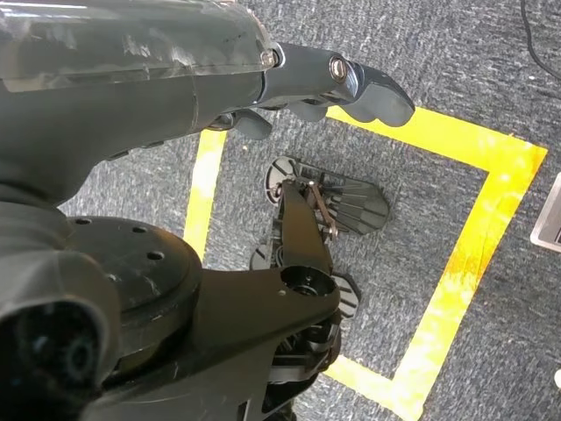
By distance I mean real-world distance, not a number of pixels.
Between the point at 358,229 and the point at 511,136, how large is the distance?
268mm

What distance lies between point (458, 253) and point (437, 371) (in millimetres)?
227

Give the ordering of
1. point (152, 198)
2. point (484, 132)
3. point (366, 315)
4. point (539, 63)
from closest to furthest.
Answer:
point (539, 63) < point (484, 132) < point (366, 315) < point (152, 198)

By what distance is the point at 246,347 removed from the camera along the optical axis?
8.62 inches

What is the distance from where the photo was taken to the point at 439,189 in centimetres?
57.0

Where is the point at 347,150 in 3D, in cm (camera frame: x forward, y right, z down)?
(62.5, 11.3, -10.0)

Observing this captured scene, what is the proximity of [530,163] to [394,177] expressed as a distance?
19.5 cm

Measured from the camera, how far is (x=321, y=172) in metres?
0.637

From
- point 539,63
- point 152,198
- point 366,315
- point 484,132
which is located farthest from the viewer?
point 152,198

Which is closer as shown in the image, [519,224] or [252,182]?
[519,224]

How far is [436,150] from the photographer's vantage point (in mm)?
559

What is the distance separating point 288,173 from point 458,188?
0.281 metres

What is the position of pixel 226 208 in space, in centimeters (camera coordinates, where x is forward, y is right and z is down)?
(78.1, -10.7, -0.5)

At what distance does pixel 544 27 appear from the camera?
0.461 metres

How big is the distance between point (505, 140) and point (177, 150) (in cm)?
61.0

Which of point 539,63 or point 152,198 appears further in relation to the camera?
point 152,198

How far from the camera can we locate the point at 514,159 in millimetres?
511

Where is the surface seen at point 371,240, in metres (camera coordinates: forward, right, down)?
(0.643, 0.157, 0.052)

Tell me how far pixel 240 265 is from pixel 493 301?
47.8 centimetres

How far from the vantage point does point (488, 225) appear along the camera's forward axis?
1.798 ft

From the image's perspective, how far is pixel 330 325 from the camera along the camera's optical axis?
279mm

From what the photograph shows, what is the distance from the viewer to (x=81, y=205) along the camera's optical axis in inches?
38.94

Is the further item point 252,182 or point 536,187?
point 252,182
